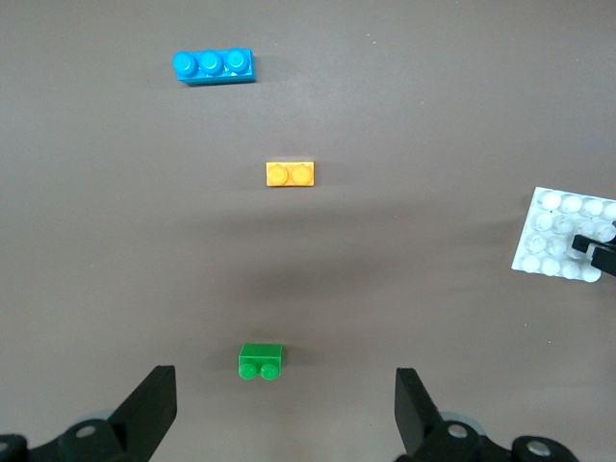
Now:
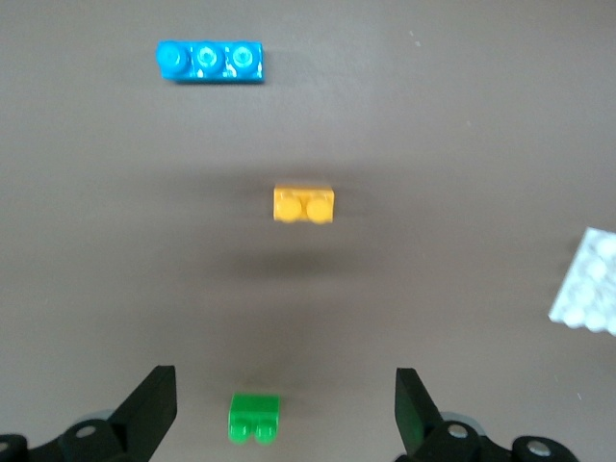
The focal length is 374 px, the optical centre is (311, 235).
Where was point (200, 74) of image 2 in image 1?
[206, 76]
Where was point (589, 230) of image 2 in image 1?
[537, 189]
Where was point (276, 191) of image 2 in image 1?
[268, 164]
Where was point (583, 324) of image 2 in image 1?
[541, 271]
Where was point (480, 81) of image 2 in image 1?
[428, 68]
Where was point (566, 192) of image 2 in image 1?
[512, 156]
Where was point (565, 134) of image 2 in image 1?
[504, 107]
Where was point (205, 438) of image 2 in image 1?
[221, 384]
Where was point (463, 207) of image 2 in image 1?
[424, 173]
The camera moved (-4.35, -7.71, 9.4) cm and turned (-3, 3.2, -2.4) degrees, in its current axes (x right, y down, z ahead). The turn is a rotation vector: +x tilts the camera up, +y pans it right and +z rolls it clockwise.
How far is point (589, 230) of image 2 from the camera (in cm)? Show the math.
In image 1: (537, 189)
Lens distortion: small
Corrected for the turn = (537, 189) rotated by (3, -3.2, 2.4) degrees = (513, 180)
Shift in x = 513 − 589 = -76 px
Pixels from centre = 513 − 311 = 202 px
Depth = (focal length × move right − pixels from centre × move ahead) ÷ shift = (374 × (-4.35) − 202 × 9.4) ÷ (-76) = (-1626.9 − 1898.8) ÷ (-76) = -3525.7 ÷ (-76) = 46.4 cm
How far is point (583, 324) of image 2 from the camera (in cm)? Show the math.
In image 1: (541, 271)
Lens distortion: small
Corrected for the turn = (541, 271) rotated by (3, -3.2, 2.4) degrees = (511, 259)
Shift in x = 511 − 583 = -72 px
Pixels from centre = 511 − 311 = 200 px
Depth = (focal length × move right − pixels from centre × move ahead) ÷ shift = (374 × (-4.35) − 200 × 9.4) ÷ (-72) = (-1626.9 − 1880) ÷ (-72) = -3506.9 ÷ (-72) = 48.7 cm
